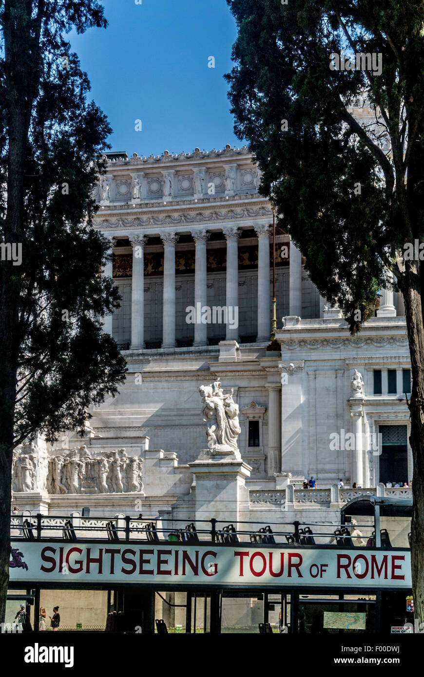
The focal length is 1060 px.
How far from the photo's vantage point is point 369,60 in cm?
2439

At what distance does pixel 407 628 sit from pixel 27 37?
1713 cm

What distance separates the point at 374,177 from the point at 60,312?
8.16m

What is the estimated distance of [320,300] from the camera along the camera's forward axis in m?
70.8

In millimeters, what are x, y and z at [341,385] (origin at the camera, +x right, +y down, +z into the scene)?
(7075, 2545, 57844)

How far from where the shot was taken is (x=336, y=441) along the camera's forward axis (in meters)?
56.7

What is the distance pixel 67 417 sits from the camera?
26328mm

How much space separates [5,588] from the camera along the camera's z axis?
74.4 ft

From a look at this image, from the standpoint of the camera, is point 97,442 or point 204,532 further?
point 97,442

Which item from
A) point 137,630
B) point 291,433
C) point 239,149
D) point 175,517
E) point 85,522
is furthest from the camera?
point 239,149

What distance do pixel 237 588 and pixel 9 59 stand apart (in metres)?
14.2

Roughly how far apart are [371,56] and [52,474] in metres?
31.7

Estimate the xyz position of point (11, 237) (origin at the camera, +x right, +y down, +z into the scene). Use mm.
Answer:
(-4781, -2405, 25281)

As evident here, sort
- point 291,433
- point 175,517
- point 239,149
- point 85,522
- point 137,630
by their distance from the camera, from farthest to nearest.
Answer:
point 239,149 → point 291,433 → point 175,517 → point 85,522 → point 137,630

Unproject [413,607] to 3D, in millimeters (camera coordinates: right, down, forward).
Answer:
(4289, 5720, 22516)

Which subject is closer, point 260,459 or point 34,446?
point 34,446

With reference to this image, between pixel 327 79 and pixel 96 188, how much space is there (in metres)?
54.7

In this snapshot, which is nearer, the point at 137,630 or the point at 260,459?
the point at 137,630

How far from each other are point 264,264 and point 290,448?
18.7 metres

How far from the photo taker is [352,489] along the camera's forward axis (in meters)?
43.4

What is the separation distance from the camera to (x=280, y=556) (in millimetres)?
25688

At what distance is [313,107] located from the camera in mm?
25047

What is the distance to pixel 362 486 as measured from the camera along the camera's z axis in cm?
5353
